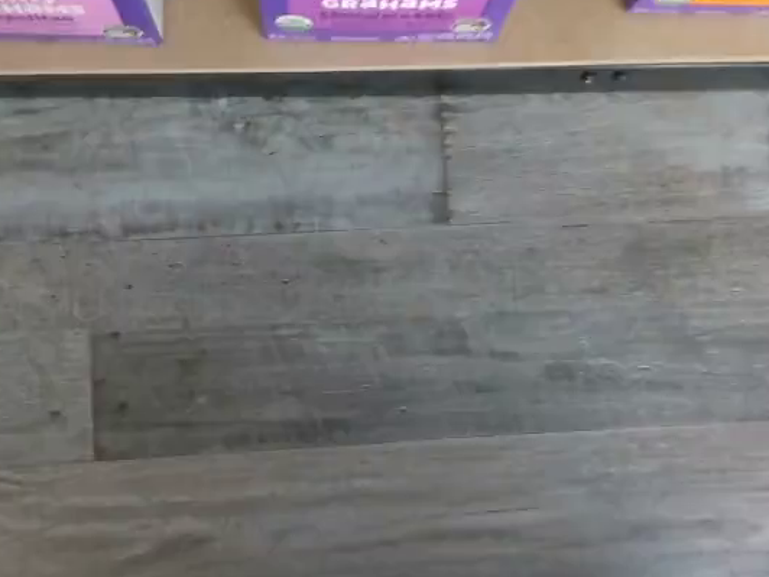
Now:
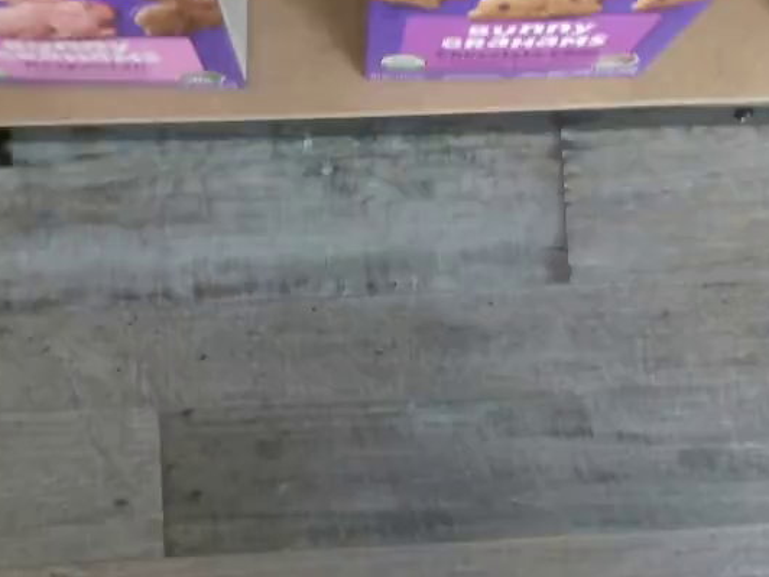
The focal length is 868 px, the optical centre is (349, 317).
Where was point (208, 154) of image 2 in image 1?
[134, 110]
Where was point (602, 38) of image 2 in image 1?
[453, 1]
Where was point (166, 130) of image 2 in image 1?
[96, 89]
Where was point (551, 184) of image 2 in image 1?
[433, 140]
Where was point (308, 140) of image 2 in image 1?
[223, 100]
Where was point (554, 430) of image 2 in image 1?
[436, 349]
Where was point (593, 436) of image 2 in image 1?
[470, 354]
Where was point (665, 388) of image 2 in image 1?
[530, 313]
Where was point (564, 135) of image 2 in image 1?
[444, 99]
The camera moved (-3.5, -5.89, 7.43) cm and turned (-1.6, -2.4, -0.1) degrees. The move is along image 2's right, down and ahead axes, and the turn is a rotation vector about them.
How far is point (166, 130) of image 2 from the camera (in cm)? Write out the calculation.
In image 1: (96, 89)
Lens distortion: small
With the camera's turn undone = (96, 89) rotated by (1.6, 2.4, 0.1) degrees = (134, 65)
Disparity in y = 65 − 130 = -65 px
Pixels from centre = 65 − 317 = -252 px
Depth = (focal length × move down − pixels from centre × move ahead) ÷ disparity = (868 × (-5.89) − (-252) × 7.43) ÷ (-65) = (-5112.52 − (-1872.36)) ÷ (-65) = -3240.16 ÷ (-65) = 49.8 cm
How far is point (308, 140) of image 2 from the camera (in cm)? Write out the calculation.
In image 1: (223, 100)
Lens distortion: small
With the camera's turn undone = (223, 100) rotated by (1.6, 2.4, 0.1) degrees = (260, 75)
Disparity in y = 75 − 140 = -65 px
Pixels from centre = 75 − 317 = -242 px
Depth = (focal length × move down − pixels from centre × move ahead) ÷ disparity = (868 × (-5.89) − (-242) × 7.43) ÷ (-65) = (-5112.52 − (-1798.06)) ÷ (-65) = -3314.46 ÷ (-65) = 51.0 cm
